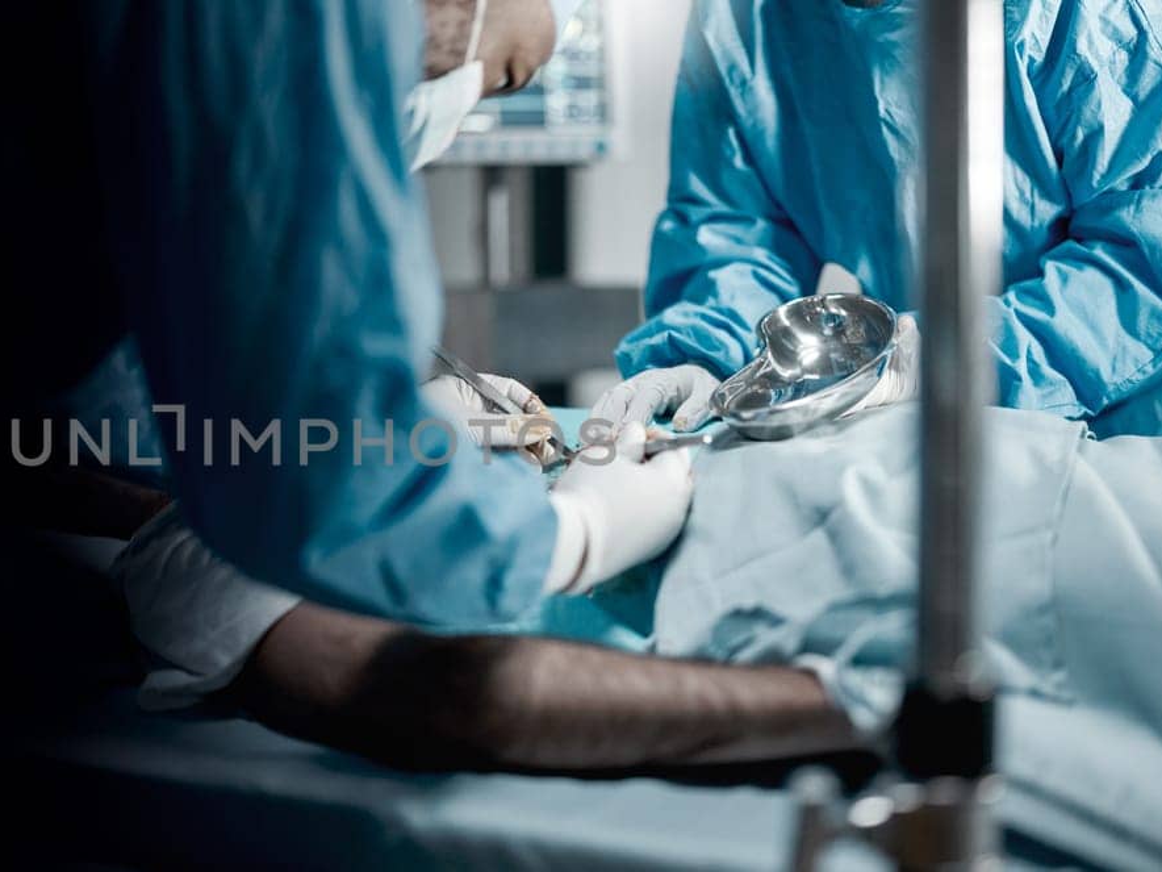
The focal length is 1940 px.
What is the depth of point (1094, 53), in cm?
197.4
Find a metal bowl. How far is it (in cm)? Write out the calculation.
Pixel: (809, 364)
Edges: (726, 422), (887, 308)
Apparent size = √((887 − 726)² + (422 − 308)²) = 197 px
Physical size ≈ 19.5 cm
Distance from the camera = focal length × physical size / apparent size = 1940 × 19.5 / 197 = 192.0 cm
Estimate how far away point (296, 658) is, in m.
1.360
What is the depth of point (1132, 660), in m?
1.293
